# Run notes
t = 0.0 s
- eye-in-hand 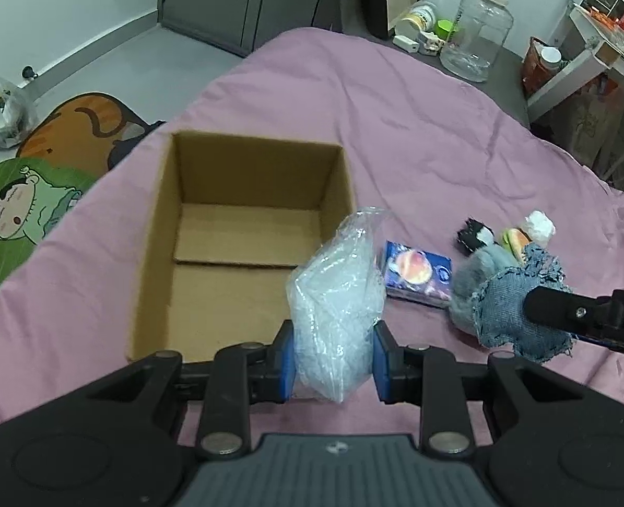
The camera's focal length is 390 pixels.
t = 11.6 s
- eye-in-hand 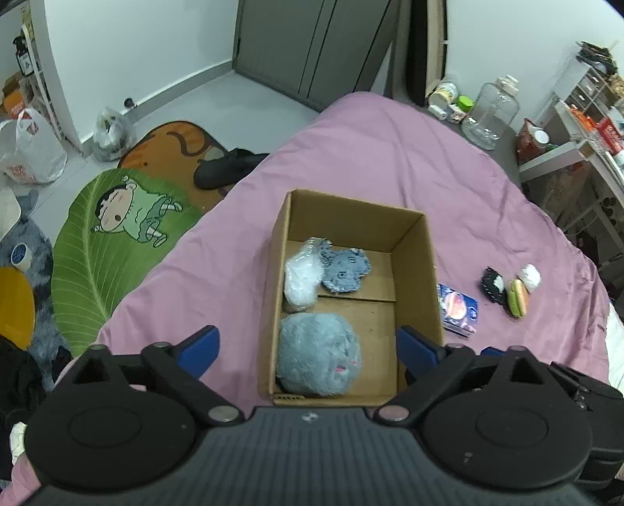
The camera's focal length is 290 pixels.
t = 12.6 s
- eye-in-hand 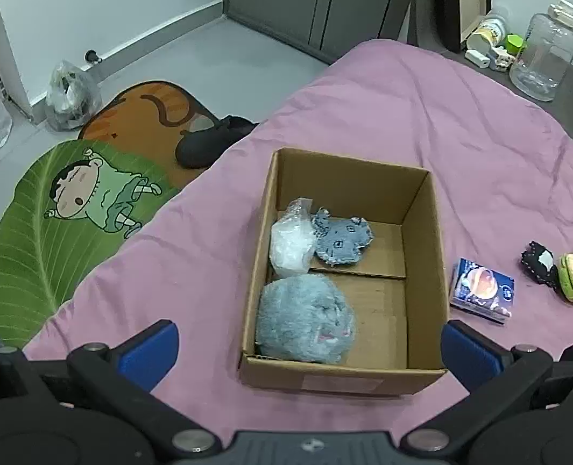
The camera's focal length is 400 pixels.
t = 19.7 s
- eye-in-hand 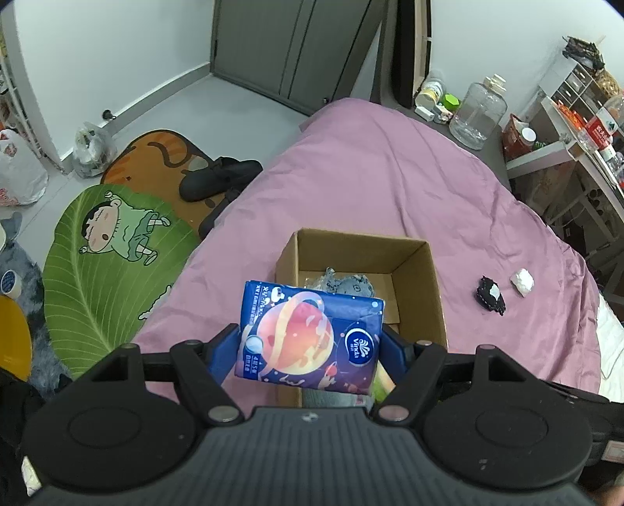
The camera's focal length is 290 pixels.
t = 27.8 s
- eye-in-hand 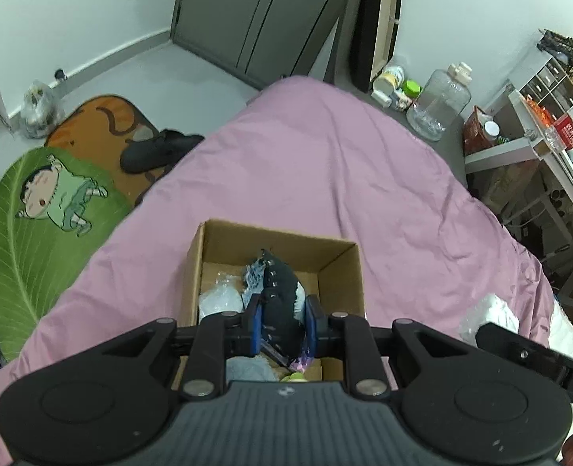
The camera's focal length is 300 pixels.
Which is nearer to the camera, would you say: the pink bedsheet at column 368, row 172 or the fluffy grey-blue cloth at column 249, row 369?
fluffy grey-blue cloth
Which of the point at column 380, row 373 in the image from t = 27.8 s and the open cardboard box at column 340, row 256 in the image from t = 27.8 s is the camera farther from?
open cardboard box at column 340, row 256 in the image from t = 27.8 s
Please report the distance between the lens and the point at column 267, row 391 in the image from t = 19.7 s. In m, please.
0.291
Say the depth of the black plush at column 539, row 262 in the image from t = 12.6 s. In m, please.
0.418
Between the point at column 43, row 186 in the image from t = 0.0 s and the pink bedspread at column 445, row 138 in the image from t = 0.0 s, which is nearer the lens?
pink bedspread at column 445, row 138 in the image from t = 0.0 s
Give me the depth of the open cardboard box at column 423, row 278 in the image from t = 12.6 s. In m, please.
0.352
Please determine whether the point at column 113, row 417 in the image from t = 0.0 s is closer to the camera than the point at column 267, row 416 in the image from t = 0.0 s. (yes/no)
yes
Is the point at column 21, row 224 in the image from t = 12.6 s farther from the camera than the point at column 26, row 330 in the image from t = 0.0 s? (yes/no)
yes
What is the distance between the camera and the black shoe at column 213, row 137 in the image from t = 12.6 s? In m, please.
1.046
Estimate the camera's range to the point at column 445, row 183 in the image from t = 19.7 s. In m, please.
0.509
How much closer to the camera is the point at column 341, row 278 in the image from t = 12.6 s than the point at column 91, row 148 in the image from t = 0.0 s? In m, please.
0.553
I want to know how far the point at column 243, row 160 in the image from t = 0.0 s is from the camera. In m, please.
0.335
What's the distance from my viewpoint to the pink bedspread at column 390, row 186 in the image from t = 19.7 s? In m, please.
0.464
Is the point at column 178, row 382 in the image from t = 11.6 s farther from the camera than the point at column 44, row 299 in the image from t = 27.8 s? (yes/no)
no
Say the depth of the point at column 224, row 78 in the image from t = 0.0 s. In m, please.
0.501
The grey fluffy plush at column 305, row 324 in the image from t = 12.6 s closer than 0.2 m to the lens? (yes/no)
no
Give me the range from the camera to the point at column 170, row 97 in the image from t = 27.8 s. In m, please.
1.056
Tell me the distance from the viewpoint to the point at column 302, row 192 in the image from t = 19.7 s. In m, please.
0.423
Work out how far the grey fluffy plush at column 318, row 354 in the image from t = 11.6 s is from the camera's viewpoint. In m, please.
0.225
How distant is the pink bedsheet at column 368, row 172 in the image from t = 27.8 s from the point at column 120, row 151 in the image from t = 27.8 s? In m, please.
0.806
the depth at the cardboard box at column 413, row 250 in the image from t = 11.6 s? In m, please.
0.320
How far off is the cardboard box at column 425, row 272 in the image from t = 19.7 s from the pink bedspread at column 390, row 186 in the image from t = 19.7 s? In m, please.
0.205
